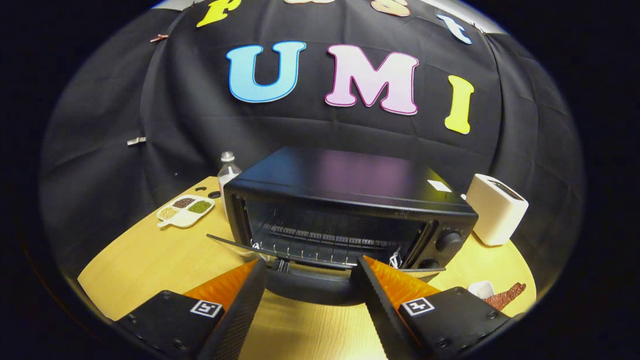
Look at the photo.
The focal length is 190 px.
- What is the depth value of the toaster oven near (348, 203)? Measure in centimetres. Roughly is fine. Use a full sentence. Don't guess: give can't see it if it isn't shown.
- Seen from the camera, the toaster oven near (348, 203) lies at a depth of 19 cm.
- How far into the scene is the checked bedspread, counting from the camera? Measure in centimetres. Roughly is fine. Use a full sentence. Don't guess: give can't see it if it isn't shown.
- can't see it
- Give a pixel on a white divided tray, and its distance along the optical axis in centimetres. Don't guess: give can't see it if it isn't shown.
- (185, 210), 43 cm
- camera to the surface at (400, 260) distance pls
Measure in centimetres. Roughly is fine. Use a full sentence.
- The scene depth at the surface at (400, 260) is 23 cm.
